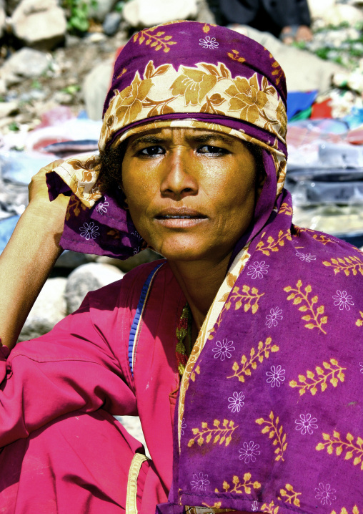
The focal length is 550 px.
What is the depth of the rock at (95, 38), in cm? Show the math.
Edges: (84, 40), (106, 38)
Real span: about 37.6 cm
Span in the image = sqrt((106 - 84)^2 + (40 - 38)^2) = 22 px
Distance = focal length * real span / span in the image = 550 * 37.6 / 22 = 940.0 cm
